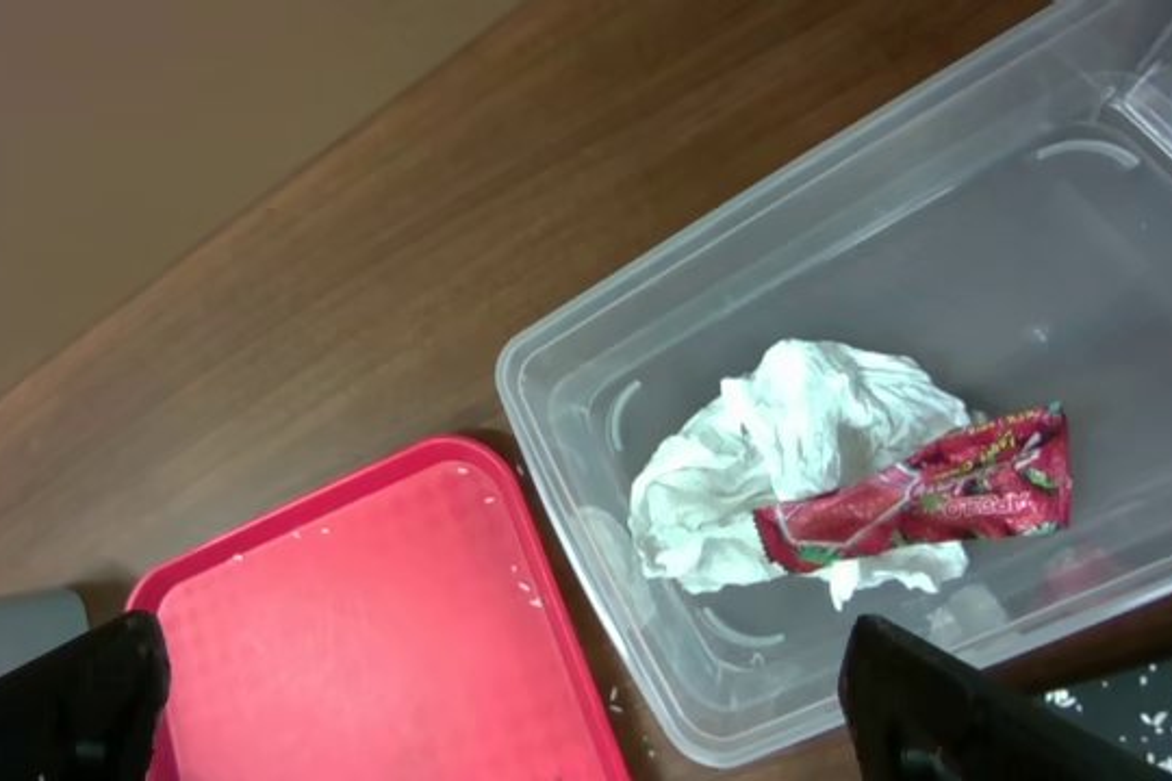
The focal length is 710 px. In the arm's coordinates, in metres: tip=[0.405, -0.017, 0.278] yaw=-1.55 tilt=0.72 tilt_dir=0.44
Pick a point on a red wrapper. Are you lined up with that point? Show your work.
Red wrapper: pixel (979, 489)
Where the gripper would land if it went straight down: (690, 572)
Offset right in the image ~ 0.122 m
Offset up in the image ~ 0.036 m
Image right, in the arm's axes = (cos(yaw), sin(yaw)) = (cos(-1.55), sin(-1.55)) = (0.021, -1.000)
Image up, in the arm's axes = (-sin(yaw), cos(yaw)) = (1.000, 0.021)
Move = offset right * image right + offset up * image up = 0.122 * (0.021, -1.000) + 0.036 * (1.000, 0.021) = (0.039, -0.121) m
New position = tip + move = (0.405, -0.017) + (0.039, -0.121) = (0.444, -0.138) m
Length of the move = sqrt(0.039**2 + (-0.121)**2) = 0.127 m
Lined up (within 0.02 m)? 0.127 >= 0.02, so no
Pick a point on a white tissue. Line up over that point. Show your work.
White tissue: pixel (836, 408)
Where the gripper would land if it went straight down: (690, 572)
Offset right in the image ~ 0.070 m
Offset up in the image ~ 0.074 m
Image right, in the arm's axes = (cos(yaw), sin(yaw)) = (cos(-1.55), sin(-1.55)) = (0.021, -1.000)
Image up, in the arm's axes = (-sin(yaw), cos(yaw)) = (1.000, 0.021)
Move = offset right * image right + offset up * image up = 0.070 * (0.021, -1.000) + 0.074 * (1.000, 0.021) = (0.075, -0.068) m
New position = tip + move = (0.405, -0.017) + (0.075, -0.068) = (0.480, -0.085) m
Length of the move = sqrt(0.075**2 + (-0.068)**2) = 0.101 m
Lined up before the move (within 0.02 m)? 0.101 >= 0.02, so no
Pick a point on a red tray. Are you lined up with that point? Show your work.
Red tray: pixel (376, 654)
Where the gripper would land if it went straight down: (690, 572)
Offset right in the image ~ -0.183 m
Offset up in the image ~ -0.051 m
Image right, in the arm's axes = (cos(yaw), sin(yaw)) = (cos(-1.55), sin(-1.55)) = (0.021, -1.000)
Image up, in the arm's axes = (-sin(yaw), cos(yaw)) = (1.000, 0.021)
Move = offset right * image right + offset up * image up = -0.183 * (0.021, -1.000) + (-0.051) * (1.000, 0.021) = (-0.055, 0.182) m
New position = tip + move = (0.405, -0.017) + (-0.055, 0.182) = (0.350, 0.165) m
Length of the move = sqrt((-0.055)**2 + 0.182**2) = 0.190 m
Lined up (within 0.02 m)? 0.190 >= 0.02, so no
